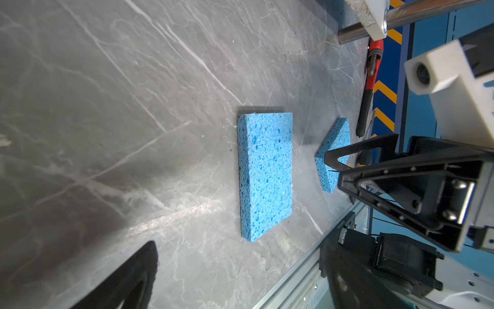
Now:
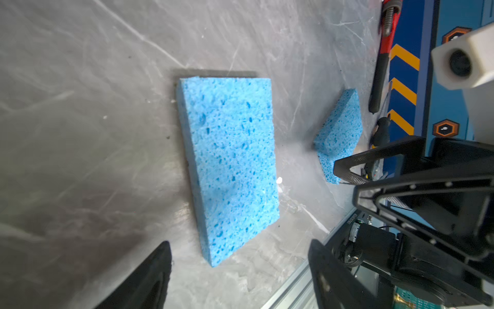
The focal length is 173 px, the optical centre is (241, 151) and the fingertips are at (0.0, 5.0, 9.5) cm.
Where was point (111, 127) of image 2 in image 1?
[204, 142]
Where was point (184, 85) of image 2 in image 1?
[247, 118]
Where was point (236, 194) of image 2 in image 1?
[267, 192]
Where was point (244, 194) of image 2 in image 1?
[272, 192]
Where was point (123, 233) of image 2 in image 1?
[203, 211]
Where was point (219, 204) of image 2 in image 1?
[258, 198]
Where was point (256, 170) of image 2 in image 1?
[280, 176]
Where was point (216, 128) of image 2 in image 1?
[260, 146]
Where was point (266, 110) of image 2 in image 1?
[288, 134]
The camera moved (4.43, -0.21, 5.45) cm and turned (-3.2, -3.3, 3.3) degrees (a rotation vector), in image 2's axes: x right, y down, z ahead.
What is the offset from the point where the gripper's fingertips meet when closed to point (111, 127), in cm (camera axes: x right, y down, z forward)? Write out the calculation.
Match in image 1: (204, 142)
Lens distortion: small
With the camera's turn undone = (204, 142) rotated by (3.2, 3.3, -3.3) degrees = (213, 134)
Shift in x = 213 - 111 = 102 px
Pixels from centre = 213 - 241 = -28 px
Depth = (focal length * move right - pixels from centre * move ahead) / shift = (173 * 4.43 - (-28) * 5.45) / 102 = (766.39 - (-152.6)) / 102 = 918.99 / 102 = 9.0 cm
Right of the camera = (x - centre x) * depth / focal length = (111 - 241) * 9.0 / 173 = -6.8 cm
Down from the camera = (y - centre y) * depth / focal length = (127 - 151) * 9.0 / 173 = -1.2 cm
Offset = (right, down, depth) - fingertips = (-6.8, -1.2, 9.0) - (0.0, 5.0, 9.5) = (-6.8, -6.2, -0.5) cm
Would closing now pinch that exact spot? no
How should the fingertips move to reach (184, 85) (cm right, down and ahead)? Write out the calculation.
Match in image 1: (247, 118)
Lens distortion: small
With the camera's turn undone = (247, 118) rotated by (3.2, 3.3, -3.3) degrees = (255, 107)
Shift in x = 255 - 184 = 71 px
Pixels from centre = 255 - 241 = 14 px
Depth = (focal length * move right - pixels from centre * move ahead) / shift = (173 * 4.43 - 14 * 5.45) / 71 = (766.39 - 76.3) / 71 = 690.09 / 71 = 9.7 cm
Right of the camera ~ -3.2 cm
Down from the camera ~ -3.5 cm
Offset = (right, down, depth) - fingertips = (-3.2, -3.5, 9.7) - (0.0, 5.0, 9.5) = (-3.2, -8.5, 0.2) cm
Would closing now pinch that exact spot? no
